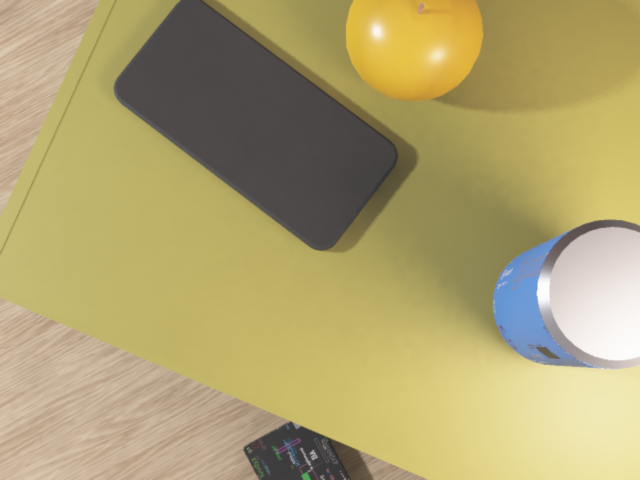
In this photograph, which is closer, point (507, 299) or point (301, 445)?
point (507, 299)

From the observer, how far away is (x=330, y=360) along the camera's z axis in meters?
0.558

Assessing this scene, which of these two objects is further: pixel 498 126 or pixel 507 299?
pixel 498 126

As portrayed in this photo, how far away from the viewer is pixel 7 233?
0.565 meters

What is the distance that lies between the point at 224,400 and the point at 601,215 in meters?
0.495

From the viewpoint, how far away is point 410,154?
57.1 cm

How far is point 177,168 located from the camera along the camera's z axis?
570 mm

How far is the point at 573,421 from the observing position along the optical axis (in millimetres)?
555

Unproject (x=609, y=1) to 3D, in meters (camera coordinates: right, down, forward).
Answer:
(0.166, -0.137, 0.581)

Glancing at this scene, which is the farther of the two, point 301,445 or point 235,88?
point 301,445

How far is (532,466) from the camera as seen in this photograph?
0.552 meters

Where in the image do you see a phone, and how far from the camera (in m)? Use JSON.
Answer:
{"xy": [256, 123], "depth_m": 0.564}

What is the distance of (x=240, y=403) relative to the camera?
0.961 meters

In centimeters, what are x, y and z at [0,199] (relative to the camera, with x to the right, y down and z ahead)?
(-31.1, -3.9, 98.2)

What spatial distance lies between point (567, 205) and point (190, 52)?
0.751 feet

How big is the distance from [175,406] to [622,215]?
52.8 cm

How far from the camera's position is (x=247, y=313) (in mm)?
561

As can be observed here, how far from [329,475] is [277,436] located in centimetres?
5.9
